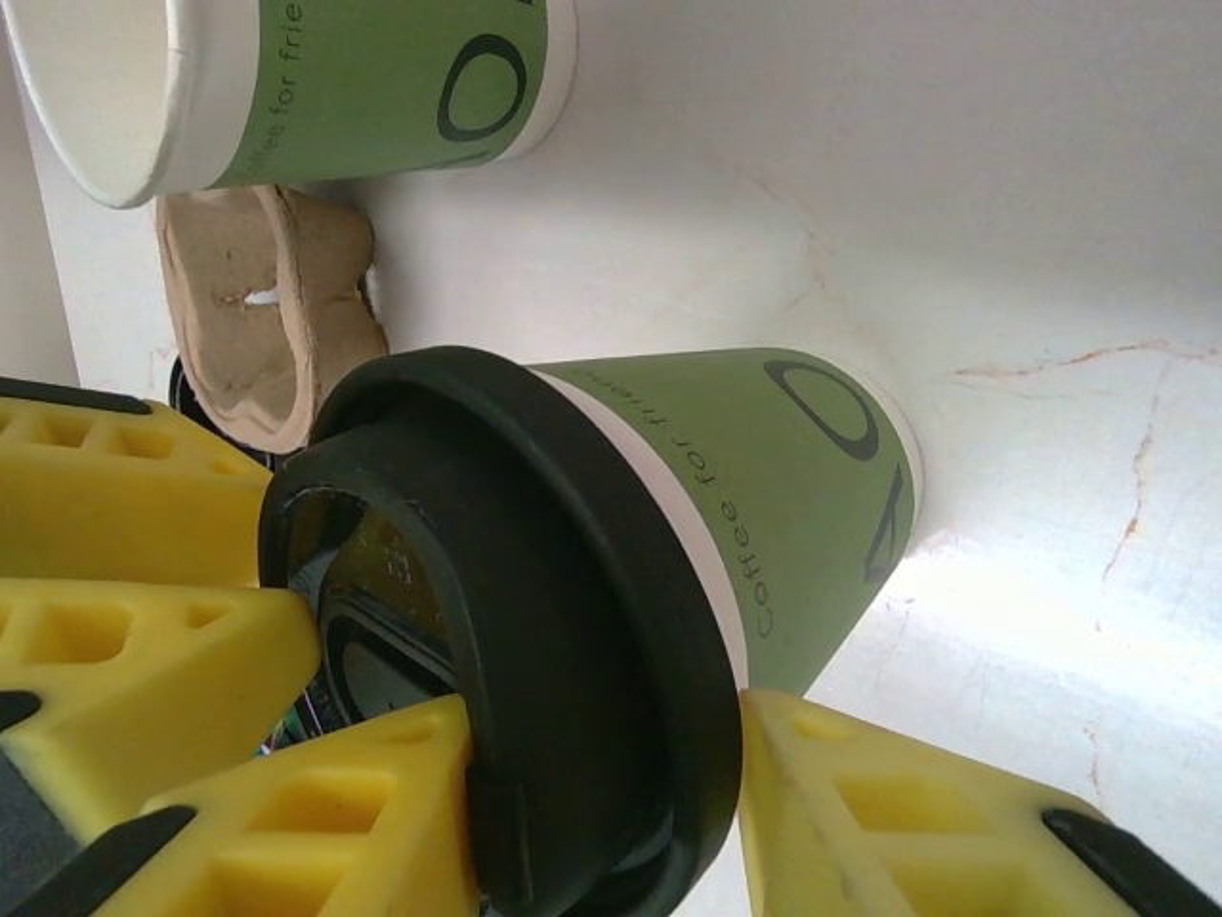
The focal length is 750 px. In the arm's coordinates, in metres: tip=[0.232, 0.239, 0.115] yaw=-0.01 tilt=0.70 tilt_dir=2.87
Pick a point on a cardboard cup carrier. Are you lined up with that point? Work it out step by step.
Cardboard cup carrier: pixel (258, 316)
Spot straight below the gripper: (618, 726)
Gap right in the picture ≈ -0.262 m
Gap up in the picture ≈ 0.024 m
Picture right, in the arm's axes = (cos(yaw), sin(yaw)) = (cos(-0.01), sin(-0.01)) = (1.000, -0.010)
Picture up, in the arm's axes = (-sin(yaw), cos(yaw)) = (0.010, 1.000)
Move = gap right * picture right + gap up * picture up = -0.262 * (1.000, -0.010) + 0.024 * (0.010, 1.000) = (-0.262, 0.027) m
Goal = tip + move = (0.232, 0.239) + (-0.262, 0.027) = (-0.030, 0.266) m
Length of the move = sqrt((-0.262)^2 + 0.027^2) = 0.263 m
Lined up (within 0.02 m)? 0.263 >= 0.02, so no
